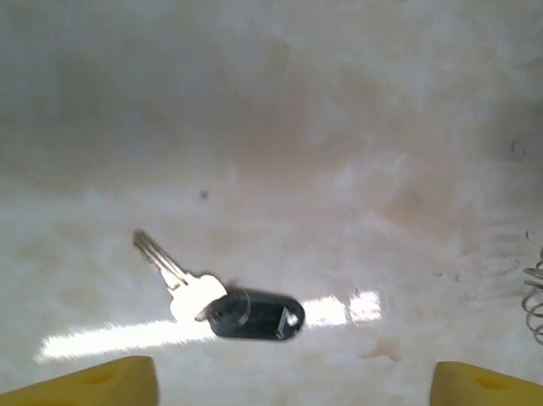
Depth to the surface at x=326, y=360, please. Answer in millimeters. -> 219
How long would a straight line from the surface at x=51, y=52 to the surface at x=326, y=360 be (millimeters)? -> 185
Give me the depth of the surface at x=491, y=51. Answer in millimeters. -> 224
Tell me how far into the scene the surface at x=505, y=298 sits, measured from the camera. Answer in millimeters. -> 252
